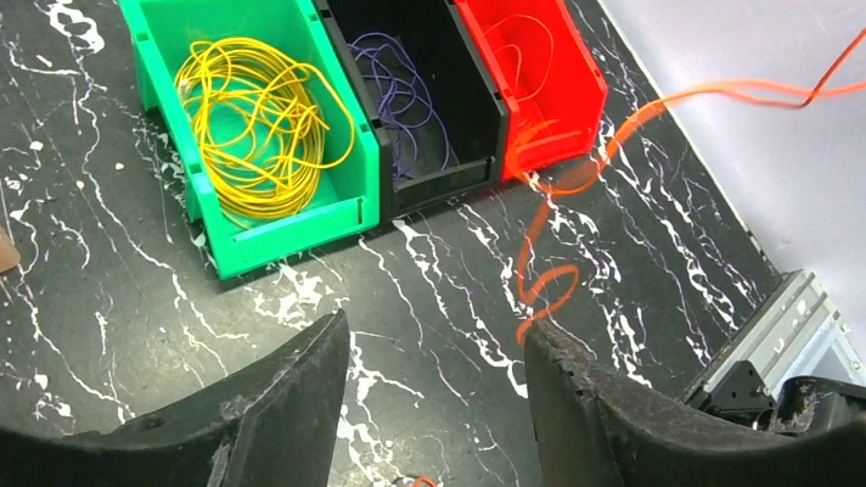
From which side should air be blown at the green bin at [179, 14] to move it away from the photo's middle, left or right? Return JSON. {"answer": "right"}
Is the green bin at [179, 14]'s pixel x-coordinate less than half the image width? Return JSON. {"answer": "yes"}
